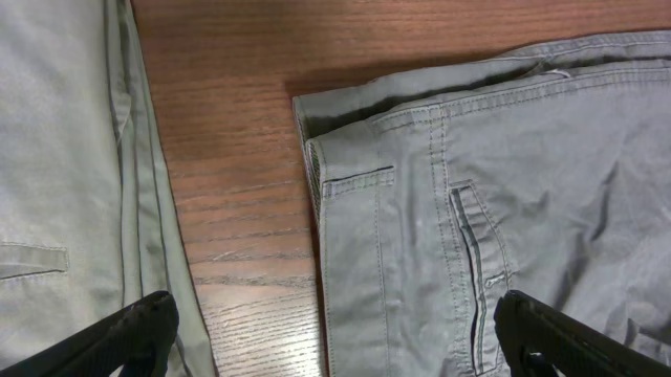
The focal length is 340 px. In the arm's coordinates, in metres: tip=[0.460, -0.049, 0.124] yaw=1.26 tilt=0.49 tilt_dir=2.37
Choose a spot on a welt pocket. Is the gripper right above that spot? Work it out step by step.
Welt pocket: pixel (26, 260)
Spot straight below the gripper: (291, 235)
Error right in the image ≈ -0.135 m
Error up in the image ≈ -0.005 m
Image right, in the arm's axes = (cos(yaw), sin(yaw)) = (cos(1.26), sin(1.26)) = (0.306, 0.952)
Image up, in the arm's axes = (-sin(yaw), cos(yaw)) = (-0.952, 0.306)
Move = error right × image right + error up × image up = -0.135 × (0.306, 0.952) + (-0.005) × (-0.952, 0.306) = (-0.037, -0.130) m
New position = tip + move = (0.460, -0.049) + (-0.037, -0.130) = (0.423, -0.179) m
Length of the move = √((-0.037)² + (-0.130)²) = 0.135 m
Lined up (within 0.02 m)? 0.135 ≥ 0.02, so no
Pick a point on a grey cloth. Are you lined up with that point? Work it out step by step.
Grey cloth: pixel (488, 162)
Spot straight below the gripper: (291, 235)
Error right in the image ≈ 0.128 m
Error up in the image ≈ 0.050 m
Image right, in the arm's axes = (cos(yaw), sin(yaw)) = (cos(1.26), sin(1.26)) = (0.306, 0.952)
Image up, in the arm's axes = (-sin(yaw), cos(yaw)) = (-0.952, 0.306)
Move = error right × image right + error up × image up = 0.128 × (0.306, 0.952) + 0.050 × (-0.952, 0.306) = (-0.008, 0.137) m
New position = tip + move = (0.460, -0.049) + (-0.008, 0.137) = (0.452, 0.088) m
Length of the move = √((-0.008)² + 0.137²) = 0.137 m
Lined up (within 0.02 m)? 0.137 ≥ 0.02, so no
